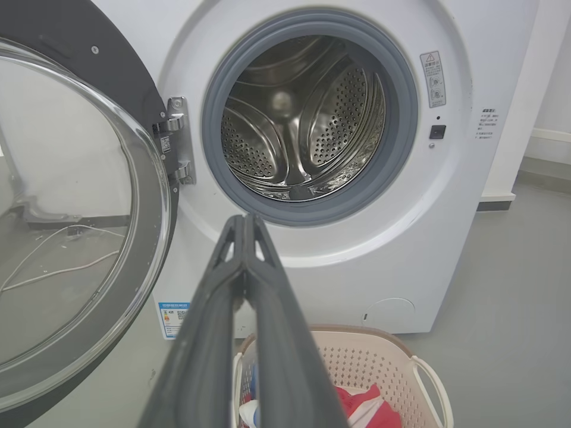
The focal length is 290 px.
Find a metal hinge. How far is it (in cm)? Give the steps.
Location: (171, 129)
Edges: (167, 101), (177, 178)
Span in pixels = sqrt((177 - 167)**2 + (178 - 101)**2) = 78 px
Physical span ~ 12.0 cm
Distance = focal length * physical span / span in pixels = 290 * 12.0 / 78 = 44.6 cm
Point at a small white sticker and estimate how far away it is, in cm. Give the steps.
Location: (430, 58)
Edges: (429, 52), (439, 105)
Span in pixels = sqrt((439 - 429)**2 + (105 - 52)**2) = 54 px
Physical span ~ 8.1 cm
Distance = focal length * physical span / span in pixels = 290 * 8.1 / 54 = 43.5 cm
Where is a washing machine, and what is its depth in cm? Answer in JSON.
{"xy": [263, 132], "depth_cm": 84.6}
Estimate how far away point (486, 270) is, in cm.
87.0
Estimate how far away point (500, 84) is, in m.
0.410
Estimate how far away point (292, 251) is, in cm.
56.7
